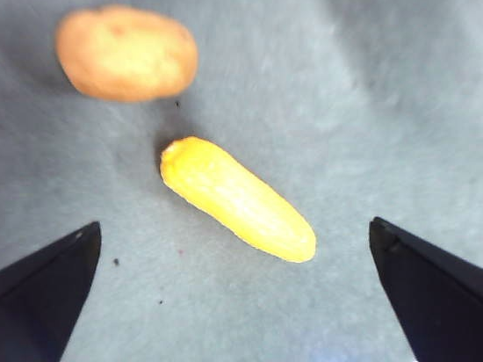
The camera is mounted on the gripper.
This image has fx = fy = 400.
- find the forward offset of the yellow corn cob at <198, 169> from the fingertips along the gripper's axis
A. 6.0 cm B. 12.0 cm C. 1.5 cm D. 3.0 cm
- B.
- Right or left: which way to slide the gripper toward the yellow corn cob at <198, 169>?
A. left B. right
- A.
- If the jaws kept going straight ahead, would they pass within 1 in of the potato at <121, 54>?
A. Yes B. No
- B.
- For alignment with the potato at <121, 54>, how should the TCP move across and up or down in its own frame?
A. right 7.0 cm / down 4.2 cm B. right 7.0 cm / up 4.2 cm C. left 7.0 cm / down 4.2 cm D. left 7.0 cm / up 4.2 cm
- D.
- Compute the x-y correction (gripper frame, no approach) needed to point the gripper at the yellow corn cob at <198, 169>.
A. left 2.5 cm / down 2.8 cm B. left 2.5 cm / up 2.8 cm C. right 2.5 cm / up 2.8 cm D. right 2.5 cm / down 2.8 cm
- A.
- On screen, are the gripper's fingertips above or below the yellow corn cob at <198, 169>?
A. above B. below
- B.
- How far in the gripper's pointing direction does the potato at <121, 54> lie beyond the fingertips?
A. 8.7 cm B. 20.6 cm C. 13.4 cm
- C.
